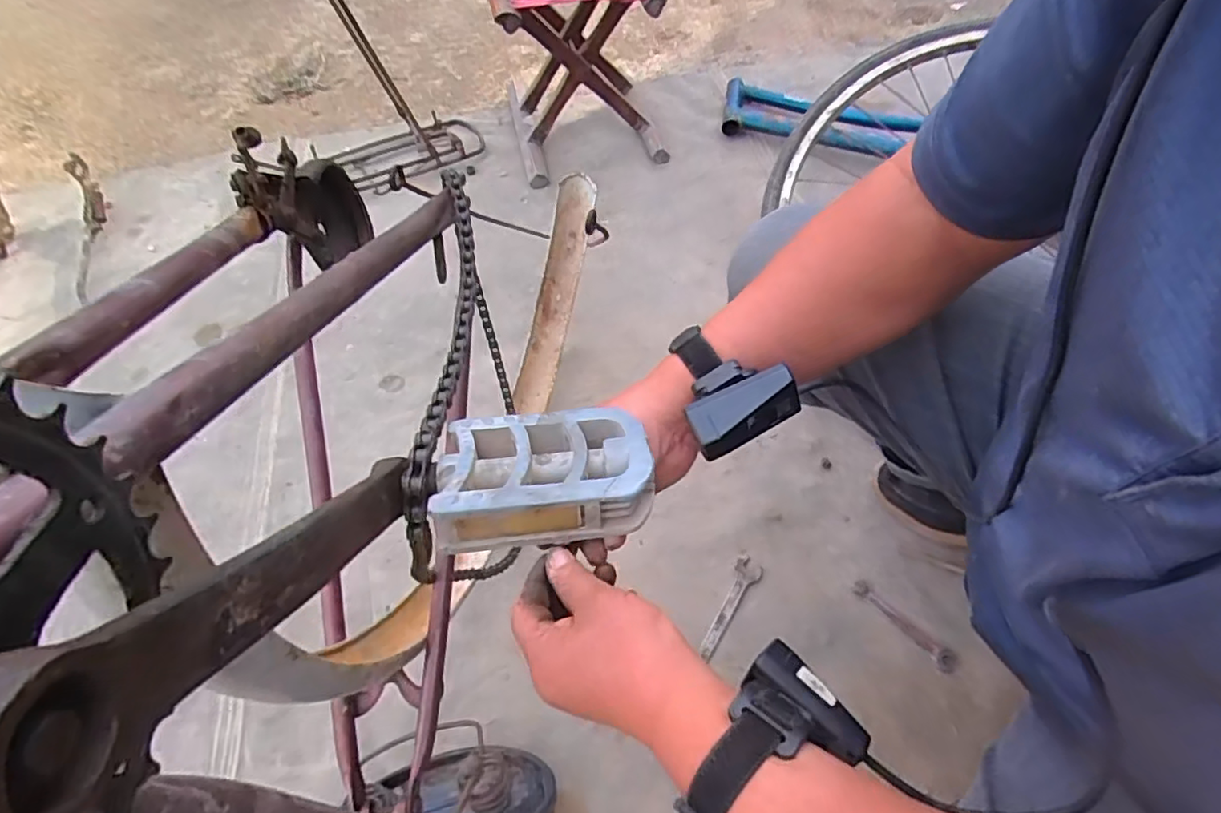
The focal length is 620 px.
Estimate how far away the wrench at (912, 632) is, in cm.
66.9
